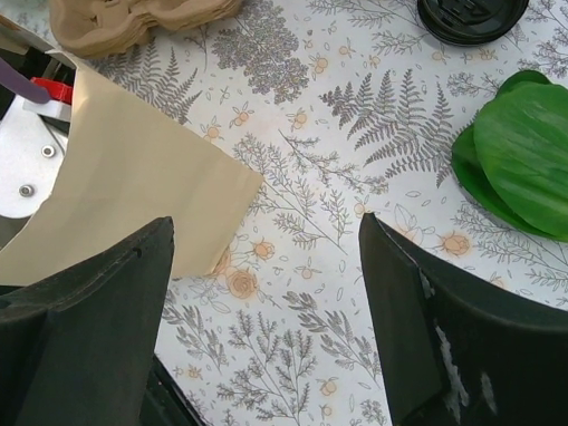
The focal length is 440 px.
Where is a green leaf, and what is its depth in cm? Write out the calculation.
Position in the image: (551, 152)
Opposite edges: (550, 85), (550, 233)
Span in the image = 233 - 85 = 148 px
Physical span ≈ 10.8 cm
Distance from the camera = focal length × physical span / span in the image = 440 × 10.8 / 148 = 32.1 cm
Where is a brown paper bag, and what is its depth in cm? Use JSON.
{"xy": [134, 166], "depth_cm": 23.5}
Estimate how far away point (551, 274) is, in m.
0.35
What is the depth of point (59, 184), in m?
0.19
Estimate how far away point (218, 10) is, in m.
0.43
